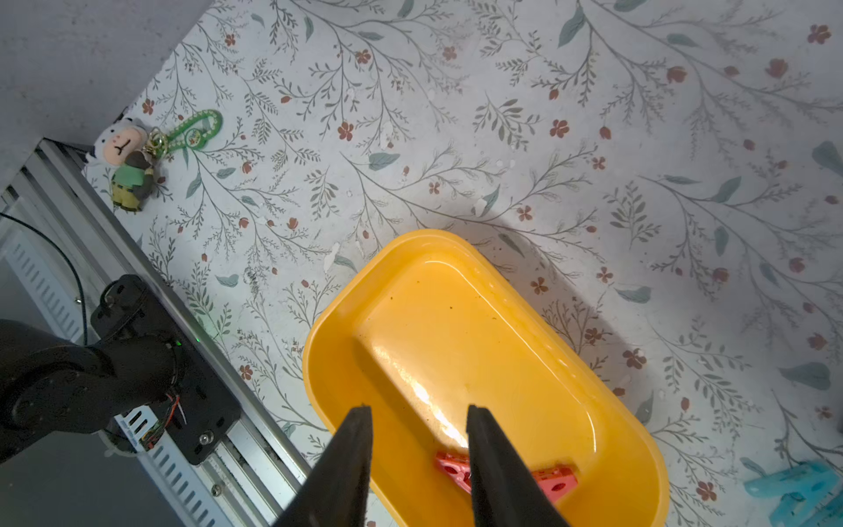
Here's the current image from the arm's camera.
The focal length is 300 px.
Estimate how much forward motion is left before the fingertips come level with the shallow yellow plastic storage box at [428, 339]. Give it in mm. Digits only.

153

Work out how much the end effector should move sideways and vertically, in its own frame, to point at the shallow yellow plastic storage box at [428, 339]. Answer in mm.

right by 8, then down by 98

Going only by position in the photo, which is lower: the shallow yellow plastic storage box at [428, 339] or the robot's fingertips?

the robot's fingertips

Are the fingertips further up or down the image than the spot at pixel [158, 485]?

up

